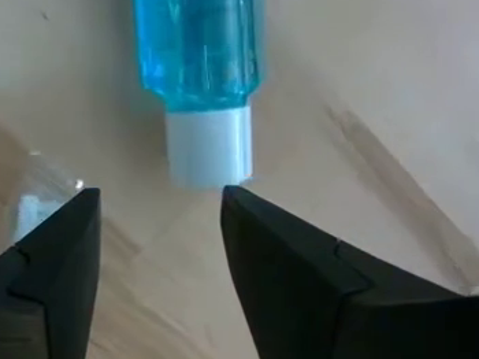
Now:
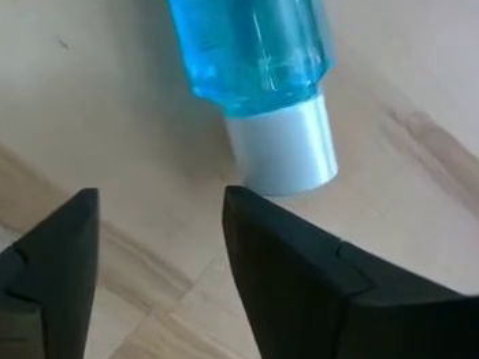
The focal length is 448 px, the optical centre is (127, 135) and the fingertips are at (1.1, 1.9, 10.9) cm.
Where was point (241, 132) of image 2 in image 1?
[176, 127]
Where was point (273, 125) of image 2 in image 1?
[204, 125]
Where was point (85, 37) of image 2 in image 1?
[63, 12]
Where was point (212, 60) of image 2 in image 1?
[162, 60]
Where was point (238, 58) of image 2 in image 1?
[185, 62]
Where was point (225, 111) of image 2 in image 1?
[166, 106]
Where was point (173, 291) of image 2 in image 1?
[123, 256]
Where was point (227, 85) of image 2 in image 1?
[171, 84]
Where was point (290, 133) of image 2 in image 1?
[218, 134]
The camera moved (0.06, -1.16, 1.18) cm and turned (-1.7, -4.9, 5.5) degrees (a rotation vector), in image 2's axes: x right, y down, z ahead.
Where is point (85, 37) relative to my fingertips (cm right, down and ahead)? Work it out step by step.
Match in image 1: (63, 12)
Lens distortion: small
Without the rotation = (63, 12) rotated by (1.7, 4.9, -5.5) degrees = (89, 4)
Shift in y = 4 - 37 = -33 px
Pixels from centre = 4 - 135 = -131 px
Depth = (focal length * move down - pixels from centre * move ahead) / shift = (448 * (-1.16) - (-131) * 1.18) / (-33) = (-519.68 - (-154.58)) / (-33) = -365.1 / (-33) = 11.1 cm
Right of the camera = (x - centre x) * depth / focal length = (85 - 127) * 11.1 / 448 = -1.0 cm
Down from the camera = (y - centre y) * depth / focal length = (37 - 135) * 11.1 / 448 = -2.4 cm
From the fingertips = (right, down, depth) - fingertips = (-1.0, -2.4, 11.1) - (1.1, 1.9, 10.9) = (-2.1, -4.3, 0.2) cm
If I closed now, would that point be between the fingertips? no
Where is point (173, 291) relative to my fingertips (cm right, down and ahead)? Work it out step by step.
Match in image 1: (123, 256)
Lens distortion: small
Without the rotation = (123, 256) rotated by (1.7, 4.9, -5.5) degrees = (172, 240)
Shift in y = 240 - 291 = -51 px
Pixels from centre = 240 - 135 = 105 px
Depth = (focal length * move down - pixels from centre * move ahead) / shift = (448 * (-1.16) - 105 * 1.18) / (-51) = (-519.68 - 123.9) / (-51) = -643.58 / (-51) = 12.6 cm
Right of the camera = (x - centre x) * depth / focal length = (173 - 127) * 12.6 / 448 = 1.3 cm
Down from the camera = (y - centre y) * depth / focal length = (291 - 135) * 12.6 / 448 = 4.4 cm
From the fingertips = (right, down, depth) - fingertips = (1.3, 4.4, 12.6) - (1.1, 1.9, 10.9) = (0.2, 2.5, 1.7) cm
If I closed now, would that point be between the fingertips? no
